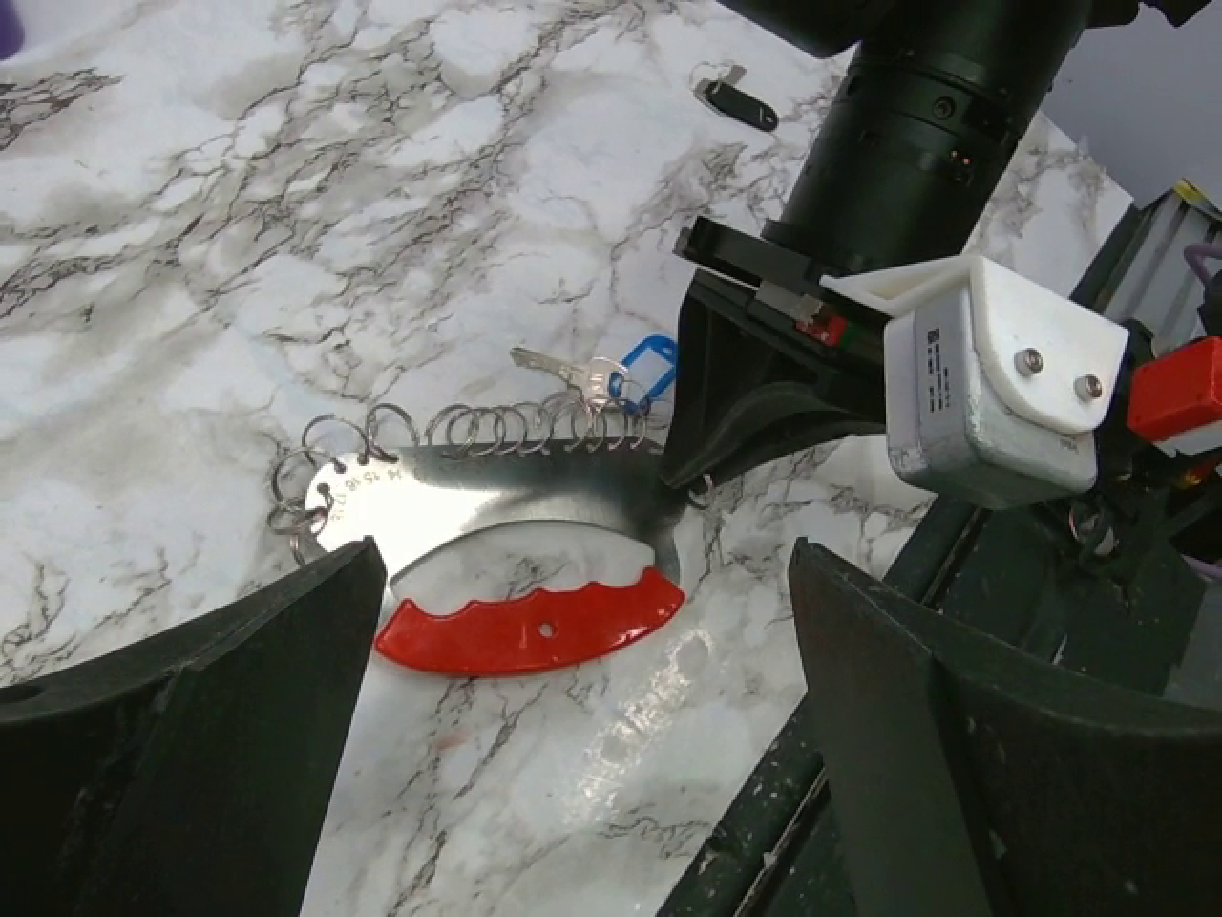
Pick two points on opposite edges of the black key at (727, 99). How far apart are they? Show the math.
Physical span: about 5.2 cm
Edge pixels: (700, 84), (776, 127)
Apparent span = sqrt((776 - 700)^2 + (127 - 84)^2) = 87 px
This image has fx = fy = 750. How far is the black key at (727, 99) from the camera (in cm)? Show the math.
Distance = focal length * physical span / apparent span = 750 * 5.2 / 87 = 44.8 cm
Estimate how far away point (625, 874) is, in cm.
25.1
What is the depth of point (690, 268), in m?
0.374
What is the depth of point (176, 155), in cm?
29.8
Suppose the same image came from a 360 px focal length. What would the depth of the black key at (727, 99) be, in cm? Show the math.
Distance = focal length * physical span / apparent span = 360 * 5.2 / 87 = 21.5 cm
